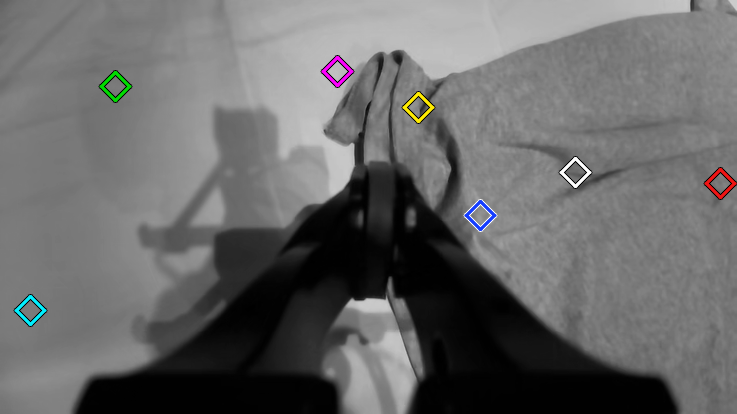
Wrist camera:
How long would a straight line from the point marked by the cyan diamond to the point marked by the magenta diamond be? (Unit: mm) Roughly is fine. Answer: ~262 millimeters
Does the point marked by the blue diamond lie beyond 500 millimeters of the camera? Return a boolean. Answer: False
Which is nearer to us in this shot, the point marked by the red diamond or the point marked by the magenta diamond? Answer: The point marked by the magenta diamond
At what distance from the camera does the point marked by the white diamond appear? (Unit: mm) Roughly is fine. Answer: ~255 millimeters
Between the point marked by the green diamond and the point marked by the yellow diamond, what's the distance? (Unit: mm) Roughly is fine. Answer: ~214 millimeters
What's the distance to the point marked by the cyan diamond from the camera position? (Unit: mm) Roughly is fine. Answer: ~198 millimeters
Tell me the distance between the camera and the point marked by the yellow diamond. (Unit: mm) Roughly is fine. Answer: ~226 millimeters
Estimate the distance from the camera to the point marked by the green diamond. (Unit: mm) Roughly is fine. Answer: ~216 millimeters
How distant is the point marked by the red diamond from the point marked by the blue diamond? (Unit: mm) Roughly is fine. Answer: ~247 millimeters
